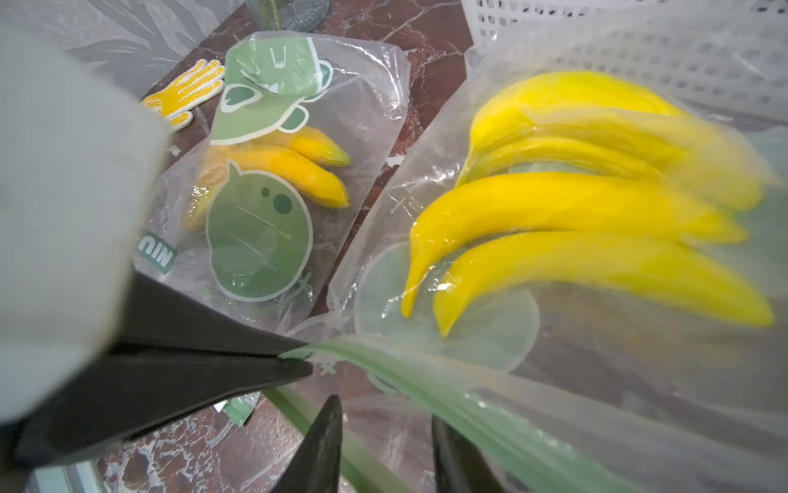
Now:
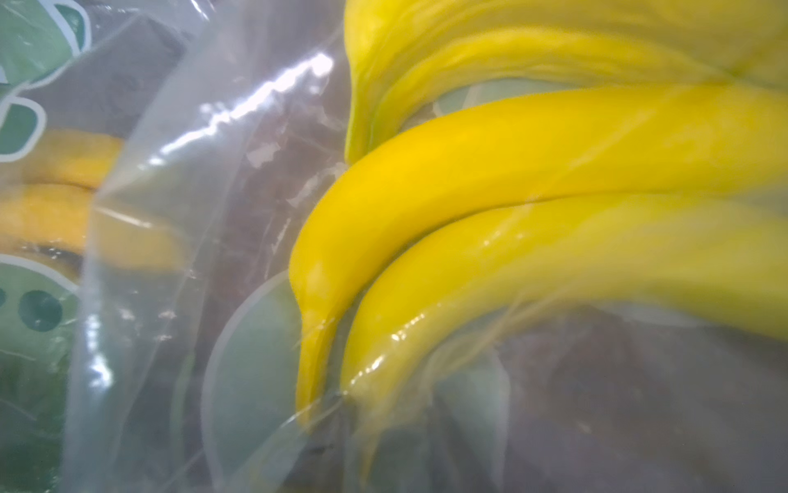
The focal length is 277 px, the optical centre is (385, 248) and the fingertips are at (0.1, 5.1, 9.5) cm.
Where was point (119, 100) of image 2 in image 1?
[337, 115]
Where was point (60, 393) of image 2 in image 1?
[282, 245]
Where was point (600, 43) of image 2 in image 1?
[612, 155]
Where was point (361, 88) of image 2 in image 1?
[473, 152]
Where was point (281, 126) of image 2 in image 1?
[410, 147]
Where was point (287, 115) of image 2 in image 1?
[415, 142]
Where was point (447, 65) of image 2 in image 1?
[523, 149]
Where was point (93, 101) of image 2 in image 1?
[328, 114]
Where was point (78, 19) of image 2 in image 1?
[327, 72]
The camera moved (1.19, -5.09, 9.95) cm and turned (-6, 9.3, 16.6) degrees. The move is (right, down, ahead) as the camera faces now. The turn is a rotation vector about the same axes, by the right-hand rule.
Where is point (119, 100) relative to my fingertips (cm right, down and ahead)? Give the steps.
In image 1: (337, 115)
Lens distortion: small
With the camera's turn undone = (337, 115) rotated by (6, -9.3, -16.6) degrees = (240, 98)
Shift in x = 240 - 119 = 121 px
Pixels from centre = 240 - 385 = -145 px
Depth = (focal length * move right - pixels from centre * move ahead) / shift = (277 * 1.19 - (-145) * 9.95) / 121 = (329.63 - (-1442.75)) / 121 = 1772.38 / 121 = 14.6 cm
Right of the camera ~ -14.0 cm
Down from the camera ~ -7.3 cm
From the fingertips = (right, down, depth) - fingertips = (-14.0, -7.3, 14.6) - (0.1, 5.1, 9.5) = (-14.1, -12.4, 5.1) cm
Would the fingertips close on that exact spot? no
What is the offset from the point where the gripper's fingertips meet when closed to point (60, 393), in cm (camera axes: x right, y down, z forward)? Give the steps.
In image 1: (282, 245)
Lens distortion: small
With the camera's turn undone = (282, 245) rotated by (6, -9.3, -16.6) degrees = (227, 254)
Shift in x = 227 - 60 = 167 px
Pixels from centre = 227 - 385 = -158 px
Depth = (focal length * move right - pixels from centre * move ahead) / shift = (277 * 1.19 - (-158) * 9.95) / 167 = (329.63 - (-1572.1)) / 167 = 1901.73 / 167 = 11.4 cm
Right of the camera ~ -13.4 cm
Down from the camera ~ 5.6 cm
From the fingertips = (right, down, depth) - fingertips = (-13.4, 5.6, 11.4) - (0.1, 5.1, 9.5) = (-13.5, 0.5, 1.9) cm
Would the fingertips close on that exact spot? no
